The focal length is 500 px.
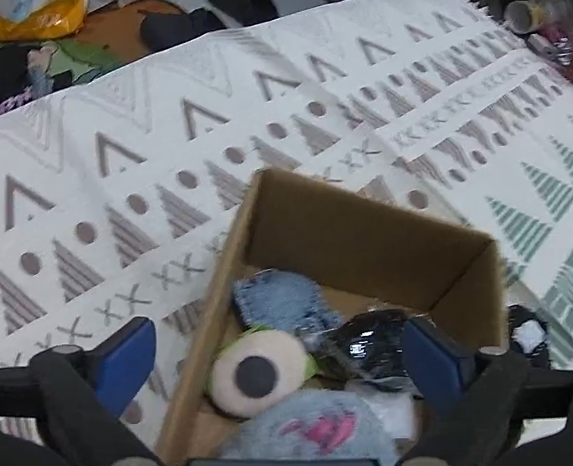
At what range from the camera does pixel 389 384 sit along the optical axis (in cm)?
26.6

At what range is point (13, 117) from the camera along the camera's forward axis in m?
0.357

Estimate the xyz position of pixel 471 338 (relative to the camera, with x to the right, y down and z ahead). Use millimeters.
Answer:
(112, 65, 283)

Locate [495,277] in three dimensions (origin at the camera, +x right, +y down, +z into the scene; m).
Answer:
(0.122, 0.027, 0.272)

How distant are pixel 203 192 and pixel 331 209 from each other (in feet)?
0.395

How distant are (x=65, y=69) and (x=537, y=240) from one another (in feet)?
3.241

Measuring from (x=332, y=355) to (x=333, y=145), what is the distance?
0.662ft

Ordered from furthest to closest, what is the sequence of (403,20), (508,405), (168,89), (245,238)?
(403,20), (168,89), (245,238), (508,405)

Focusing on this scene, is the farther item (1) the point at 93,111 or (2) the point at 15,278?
(1) the point at 93,111

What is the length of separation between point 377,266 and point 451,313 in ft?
0.199

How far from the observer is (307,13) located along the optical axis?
1.836 feet

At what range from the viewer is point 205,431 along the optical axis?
269 mm

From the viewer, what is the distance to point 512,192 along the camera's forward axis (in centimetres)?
45.7

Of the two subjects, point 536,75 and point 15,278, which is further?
point 536,75

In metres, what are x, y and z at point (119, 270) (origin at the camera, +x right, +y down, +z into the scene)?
(-0.112, 0.026, 0.322)

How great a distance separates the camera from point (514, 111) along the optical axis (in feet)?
1.752

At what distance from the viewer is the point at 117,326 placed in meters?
0.301

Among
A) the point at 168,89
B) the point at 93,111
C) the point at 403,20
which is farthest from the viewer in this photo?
the point at 403,20

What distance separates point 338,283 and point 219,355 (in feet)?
0.351

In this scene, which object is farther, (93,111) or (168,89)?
(168,89)

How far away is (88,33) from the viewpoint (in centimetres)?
107.1

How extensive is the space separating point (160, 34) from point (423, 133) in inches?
32.75

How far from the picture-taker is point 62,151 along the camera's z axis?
0.351 m
